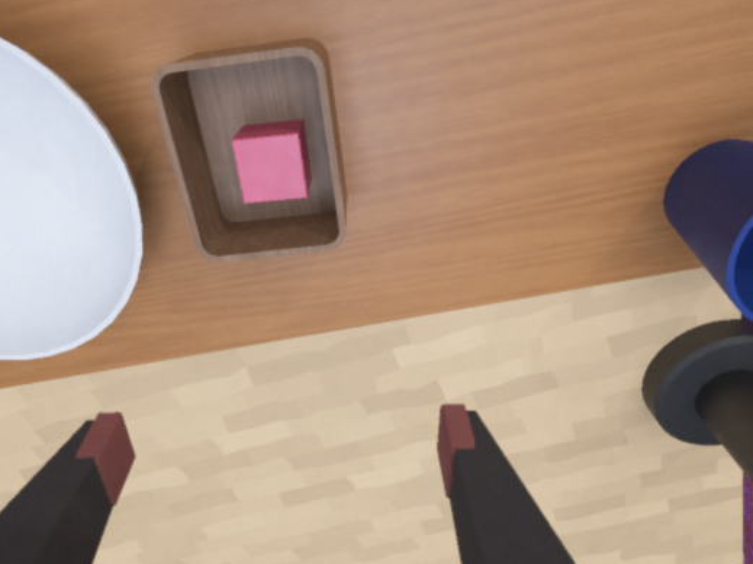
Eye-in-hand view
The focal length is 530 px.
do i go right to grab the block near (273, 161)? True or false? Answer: False.
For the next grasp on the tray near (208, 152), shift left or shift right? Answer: Left.
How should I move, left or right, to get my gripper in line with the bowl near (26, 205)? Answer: Left.
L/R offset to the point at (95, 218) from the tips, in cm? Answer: 12.5 cm left.
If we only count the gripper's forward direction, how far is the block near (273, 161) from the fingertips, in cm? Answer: ~15.3 cm.
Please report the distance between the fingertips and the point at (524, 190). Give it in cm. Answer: ~21.8 cm.
